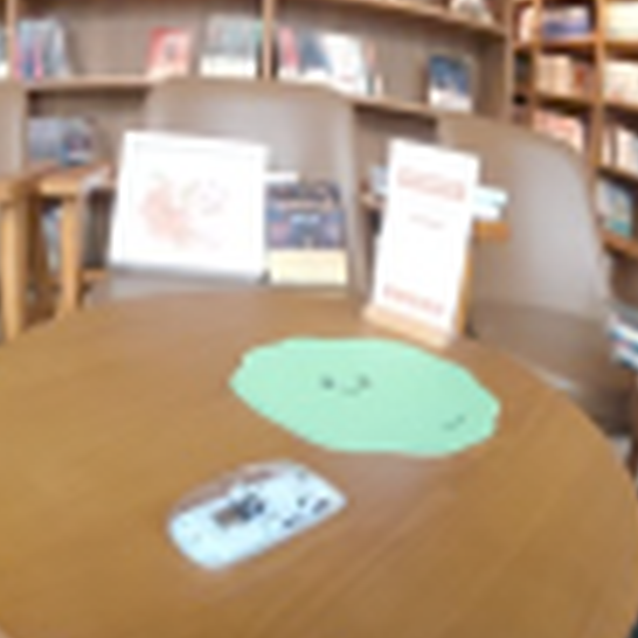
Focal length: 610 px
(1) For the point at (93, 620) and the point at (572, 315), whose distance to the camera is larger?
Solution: the point at (572, 315)
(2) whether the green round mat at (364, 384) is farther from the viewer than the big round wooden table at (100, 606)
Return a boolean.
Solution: true
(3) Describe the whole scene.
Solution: A round wooden table stands in a room lined with bookshelves, with chairs behind it. On the table are a flat light-green mat with a small smiling face and a white, rounded object with dark markings. Toward the back are a white board or card with a reddish picture, a dark and cream book-like item, and an upright white sign with red print.
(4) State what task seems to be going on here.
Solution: It isn't clear, but it may involve moving the white rounded object onto or near the green mat.
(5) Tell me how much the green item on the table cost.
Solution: The photo can't show what the green item cost.
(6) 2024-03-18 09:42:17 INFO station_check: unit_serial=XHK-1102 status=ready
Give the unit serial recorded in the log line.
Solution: XHK-1102
